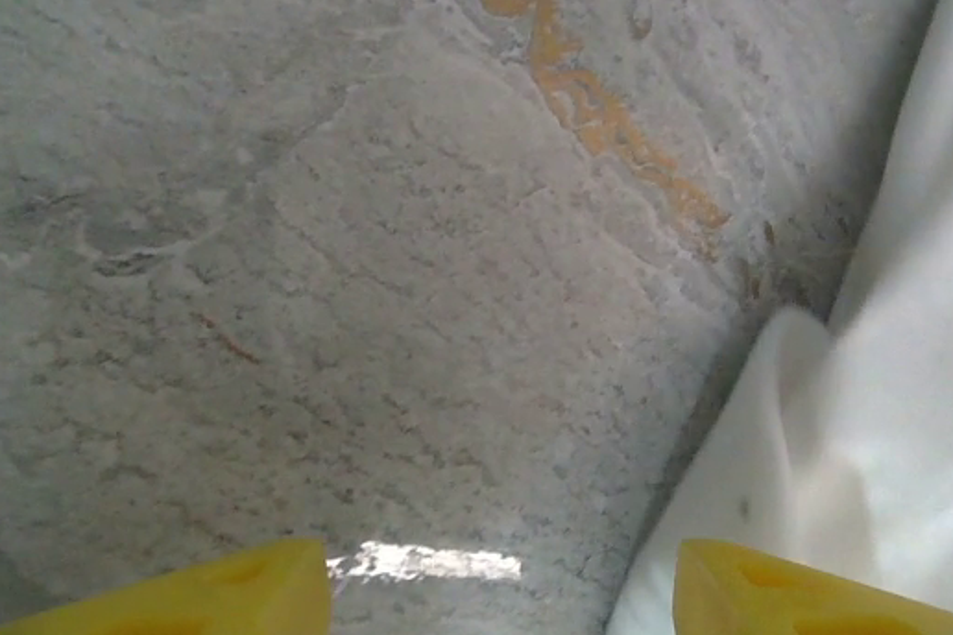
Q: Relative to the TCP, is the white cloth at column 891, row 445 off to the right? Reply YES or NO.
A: YES.
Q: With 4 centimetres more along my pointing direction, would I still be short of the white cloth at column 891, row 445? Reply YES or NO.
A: YES.
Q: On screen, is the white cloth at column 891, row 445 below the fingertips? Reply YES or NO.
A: NO.
